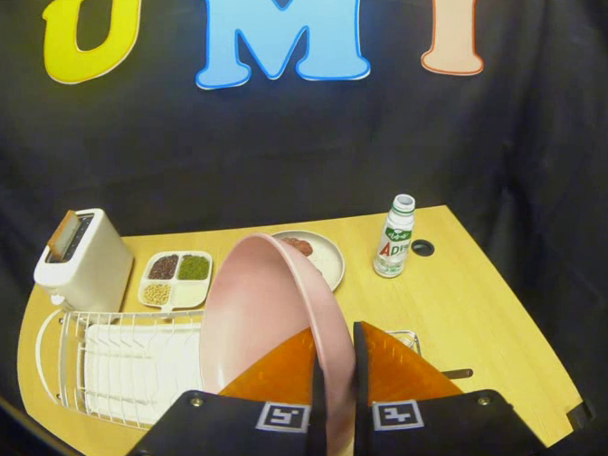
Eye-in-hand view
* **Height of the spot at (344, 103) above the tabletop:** 33 centimeters
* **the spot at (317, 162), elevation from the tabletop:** 18 centimeters
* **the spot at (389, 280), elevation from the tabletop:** 0 centimeters
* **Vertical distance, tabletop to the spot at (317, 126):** 28 centimeters
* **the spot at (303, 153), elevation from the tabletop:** 21 centimeters
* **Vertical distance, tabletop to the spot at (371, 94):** 36 centimeters
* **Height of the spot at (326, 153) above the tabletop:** 21 centimeters
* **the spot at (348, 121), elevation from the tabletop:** 29 centimeters
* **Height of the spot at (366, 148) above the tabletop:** 21 centimeters
